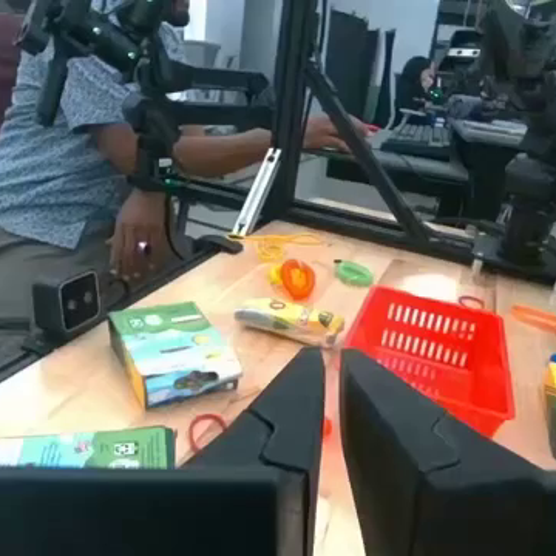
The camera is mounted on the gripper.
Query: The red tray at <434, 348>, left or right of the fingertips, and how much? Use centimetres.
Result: 11.8cm to the right
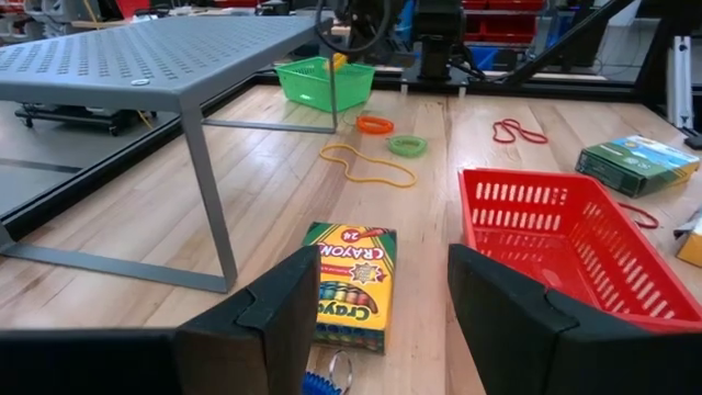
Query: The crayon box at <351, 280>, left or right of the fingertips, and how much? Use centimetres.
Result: 1.2cm to the left
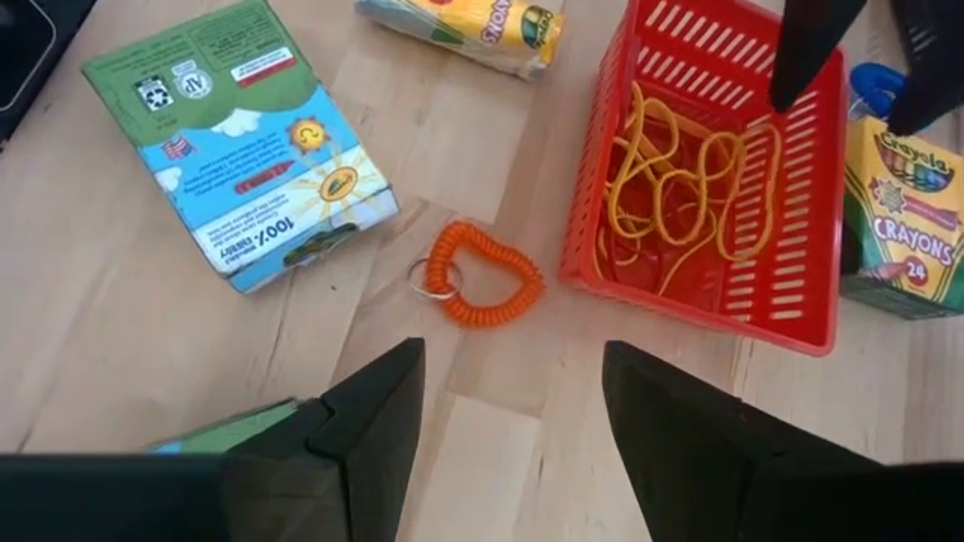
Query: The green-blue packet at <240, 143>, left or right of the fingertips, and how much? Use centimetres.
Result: 10.1cm to the left
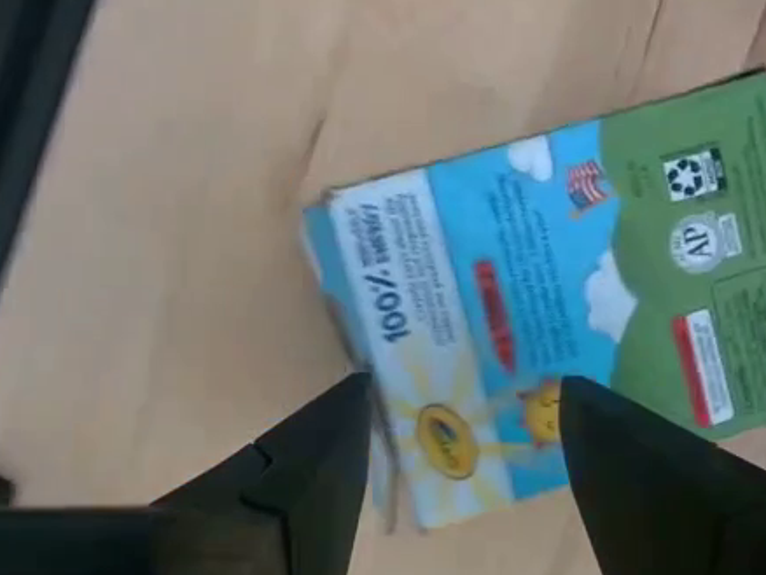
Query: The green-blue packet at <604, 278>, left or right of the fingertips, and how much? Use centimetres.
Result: 2.7cm to the right
